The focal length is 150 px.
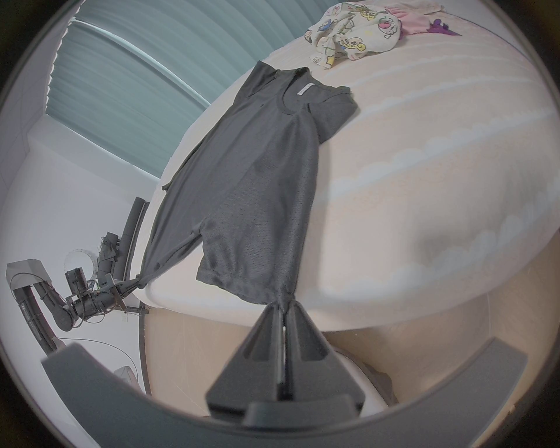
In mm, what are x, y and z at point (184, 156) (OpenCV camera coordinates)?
(-436, -308, 585)

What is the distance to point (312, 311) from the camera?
0.101 metres

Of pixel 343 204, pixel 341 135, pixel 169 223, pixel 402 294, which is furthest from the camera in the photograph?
pixel 169 223

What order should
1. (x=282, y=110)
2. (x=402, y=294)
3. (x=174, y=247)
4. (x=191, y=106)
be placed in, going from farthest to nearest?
1. (x=191, y=106)
2. (x=174, y=247)
3. (x=282, y=110)
4. (x=402, y=294)

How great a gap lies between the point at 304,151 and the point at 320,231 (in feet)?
0.243

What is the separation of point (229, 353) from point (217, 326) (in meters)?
0.165

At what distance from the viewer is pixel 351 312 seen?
89 mm

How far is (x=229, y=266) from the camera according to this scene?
0.134 m

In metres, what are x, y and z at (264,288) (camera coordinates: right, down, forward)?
(-0.011, 0.048, 0.107)

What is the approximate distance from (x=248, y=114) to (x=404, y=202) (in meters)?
0.337

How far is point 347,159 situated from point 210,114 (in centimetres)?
93.7

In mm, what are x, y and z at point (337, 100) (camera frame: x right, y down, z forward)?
(66, -139, 135)

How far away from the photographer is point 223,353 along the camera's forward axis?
613mm

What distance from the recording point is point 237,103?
349 millimetres

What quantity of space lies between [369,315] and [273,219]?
0.101 meters

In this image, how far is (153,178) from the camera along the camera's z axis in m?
1.973

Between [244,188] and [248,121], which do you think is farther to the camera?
[248,121]

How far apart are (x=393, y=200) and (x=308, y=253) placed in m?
0.071

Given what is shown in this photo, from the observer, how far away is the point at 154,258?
0.951 ft

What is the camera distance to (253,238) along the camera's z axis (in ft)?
0.420

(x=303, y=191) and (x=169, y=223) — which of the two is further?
(x=169, y=223)

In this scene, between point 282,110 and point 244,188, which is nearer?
point 244,188

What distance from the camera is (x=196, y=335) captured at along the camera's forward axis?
30.75 inches
